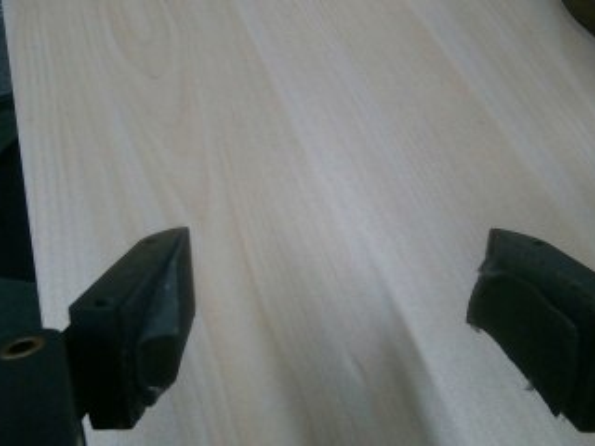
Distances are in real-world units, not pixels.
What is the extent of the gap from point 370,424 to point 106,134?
0.150m

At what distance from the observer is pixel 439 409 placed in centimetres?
12.5

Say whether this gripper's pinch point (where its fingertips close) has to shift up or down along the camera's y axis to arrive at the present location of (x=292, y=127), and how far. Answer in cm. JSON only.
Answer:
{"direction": "up", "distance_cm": 4.7}

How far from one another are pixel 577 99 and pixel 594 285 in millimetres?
146

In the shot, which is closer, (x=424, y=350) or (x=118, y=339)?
(x=118, y=339)

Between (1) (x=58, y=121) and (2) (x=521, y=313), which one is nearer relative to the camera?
(2) (x=521, y=313)

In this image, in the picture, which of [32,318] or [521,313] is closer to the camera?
[521,313]

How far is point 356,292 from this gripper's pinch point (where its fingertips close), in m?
0.036

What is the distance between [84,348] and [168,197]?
0.099m

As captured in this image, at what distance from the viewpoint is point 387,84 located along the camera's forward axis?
0.181 m

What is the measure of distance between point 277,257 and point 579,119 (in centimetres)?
14.3

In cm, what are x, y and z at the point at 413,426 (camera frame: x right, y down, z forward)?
(3.6, 6.2, 12.3)

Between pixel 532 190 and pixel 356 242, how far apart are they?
0.074 m

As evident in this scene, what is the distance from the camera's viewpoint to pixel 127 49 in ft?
0.626

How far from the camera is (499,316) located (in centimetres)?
8.6

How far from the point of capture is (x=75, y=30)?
0.196 metres

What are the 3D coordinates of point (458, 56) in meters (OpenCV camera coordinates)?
(0.076, -0.078, 0.189)

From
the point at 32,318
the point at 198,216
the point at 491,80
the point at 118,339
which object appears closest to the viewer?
the point at 118,339

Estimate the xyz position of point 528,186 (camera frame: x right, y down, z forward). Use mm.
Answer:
(92, -14, 159)

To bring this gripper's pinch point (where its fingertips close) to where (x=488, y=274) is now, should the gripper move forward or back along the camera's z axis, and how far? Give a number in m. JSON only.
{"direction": "back", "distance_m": 0.024}

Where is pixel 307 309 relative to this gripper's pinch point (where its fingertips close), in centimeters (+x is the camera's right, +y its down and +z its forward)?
(-0.6, 2.3, 2.6)

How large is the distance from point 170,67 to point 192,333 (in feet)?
0.400

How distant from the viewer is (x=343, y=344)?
133 millimetres

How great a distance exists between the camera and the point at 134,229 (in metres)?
0.152

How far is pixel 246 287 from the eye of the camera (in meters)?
0.142

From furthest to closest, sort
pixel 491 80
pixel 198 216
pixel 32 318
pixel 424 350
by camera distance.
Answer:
pixel 32 318, pixel 491 80, pixel 198 216, pixel 424 350

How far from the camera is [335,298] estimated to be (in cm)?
14.0
